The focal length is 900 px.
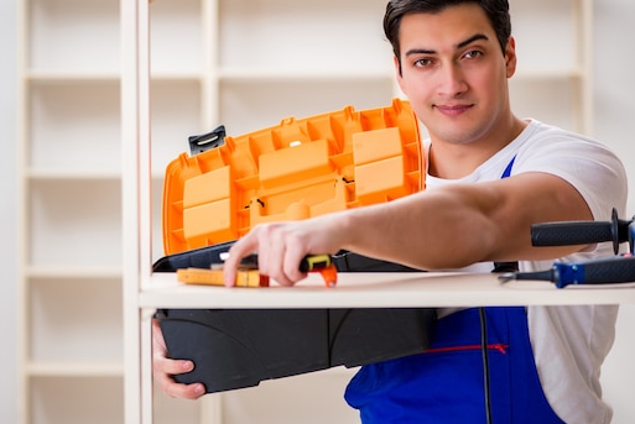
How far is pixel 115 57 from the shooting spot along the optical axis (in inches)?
158

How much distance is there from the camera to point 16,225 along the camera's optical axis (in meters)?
4.02

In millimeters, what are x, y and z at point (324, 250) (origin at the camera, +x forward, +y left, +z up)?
(995, -8, -43)

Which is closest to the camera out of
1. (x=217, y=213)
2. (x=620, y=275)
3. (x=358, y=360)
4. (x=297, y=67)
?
(x=620, y=275)

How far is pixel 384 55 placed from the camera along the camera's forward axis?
3.99m

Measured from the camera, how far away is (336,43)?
4.01 m

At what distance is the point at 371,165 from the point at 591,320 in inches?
17.0

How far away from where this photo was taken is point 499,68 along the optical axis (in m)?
1.61

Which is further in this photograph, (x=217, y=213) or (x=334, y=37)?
(x=334, y=37)

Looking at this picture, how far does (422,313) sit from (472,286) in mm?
276

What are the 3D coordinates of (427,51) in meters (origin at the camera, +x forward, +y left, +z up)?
(1.60, -0.20, 0.29)

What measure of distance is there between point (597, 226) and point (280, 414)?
3106mm

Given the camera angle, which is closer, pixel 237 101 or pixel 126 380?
pixel 126 380

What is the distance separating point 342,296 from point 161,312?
435 millimetres

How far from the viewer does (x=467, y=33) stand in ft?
5.17

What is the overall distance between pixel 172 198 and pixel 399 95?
2.32 metres

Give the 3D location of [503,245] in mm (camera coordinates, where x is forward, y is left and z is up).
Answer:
(1152, -239, -43)

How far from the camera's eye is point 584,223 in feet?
3.52

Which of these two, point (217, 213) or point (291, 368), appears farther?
point (217, 213)

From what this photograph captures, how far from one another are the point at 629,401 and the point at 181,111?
2.37m

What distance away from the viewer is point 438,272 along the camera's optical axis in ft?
4.18

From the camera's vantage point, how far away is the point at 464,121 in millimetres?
1588

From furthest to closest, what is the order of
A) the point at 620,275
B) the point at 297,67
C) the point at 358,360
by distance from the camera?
1. the point at 297,67
2. the point at 358,360
3. the point at 620,275
